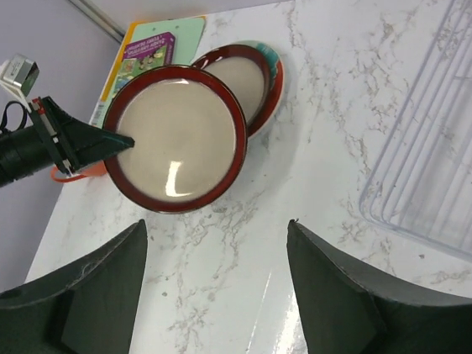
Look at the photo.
To reach the dish rack seen at (427, 192), the red-rimmed plate seen at (184, 120) would have to move horizontally in the image, toward the right.
In this shot, the vertical image direction of the red-rimmed plate seen at (184, 120) with respect to the dish rack seen at (427, 192) is up.
